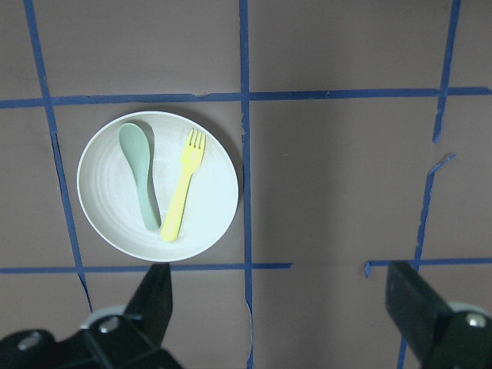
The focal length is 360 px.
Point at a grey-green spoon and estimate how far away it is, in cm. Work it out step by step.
Pixel: (134, 144)
Edge pixels: (127, 123), (159, 226)
Span in the image = √((159 - 127)² + (226 - 123)²) = 108 px
True span ≈ 13.9 cm
Distance from the camera = focal length × true span / span in the image = 360 × 13.9 / 108 = 46.3 cm
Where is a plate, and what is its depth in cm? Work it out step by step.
Pixel: (106, 188)
Edge pixels: (78, 186), (237, 186)
Span in the image = 237 - 78 = 159 px
True span ≈ 20.0 cm
Distance from the camera = focal length × true span / span in the image = 360 × 20.0 / 159 = 45.3 cm
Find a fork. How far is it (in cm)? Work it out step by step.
Pixel: (192, 157)
Edge pixels: (165, 239), (200, 131)
Span in the image = √((200 - 165)² + (239 - 131)²) = 114 px
True span ≈ 15.2 cm
Distance from the camera = focal length × true span / span in the image = 360 × 15.2 / 114 = 48.0 cm
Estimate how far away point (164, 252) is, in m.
0.48
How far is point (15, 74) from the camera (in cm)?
42.2
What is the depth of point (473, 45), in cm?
41.5
